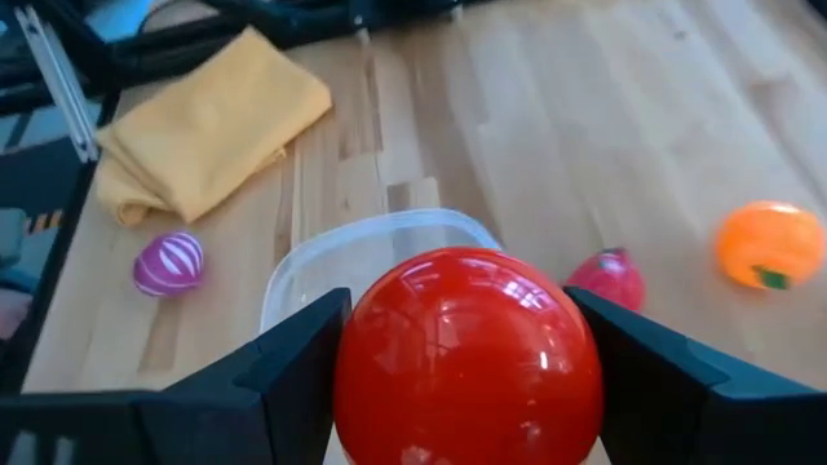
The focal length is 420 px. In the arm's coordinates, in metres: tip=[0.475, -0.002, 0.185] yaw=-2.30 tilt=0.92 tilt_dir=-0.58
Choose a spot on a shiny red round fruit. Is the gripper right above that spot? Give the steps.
Shiny red round fruit: pixel (471, 355)
Going straight down, the gripper lands at: (460, 306)
Error right in the picture ≈ 0.004 m
Error up in the picture ≈ -0.022 m
Picture right, in the arm's axes = (cos(yaw), sin(yaw)) = (cos(-2.30), sin(-2.30)) = (-0.666, -0.746)
Picture up, in the arm's axes = (-sin(yaw), cos(yaw)) = (0.746, -0.666)
Move = error right · picture right + error up · picture up = 0.004 · (-0.666, -0.746) + (-0.022) · (0.746, -0.666) = (-0.019, 0.012) m
Goal = tip + move = (0.475, -0.002) + (-0.019, 0.012) = (0.456, 0.010) m
Distance to move = √((-0.019)² + 0.012²) = 0.022 m
Lined up (within 0.02 m)? 0.022 ≥ 0.02, so no
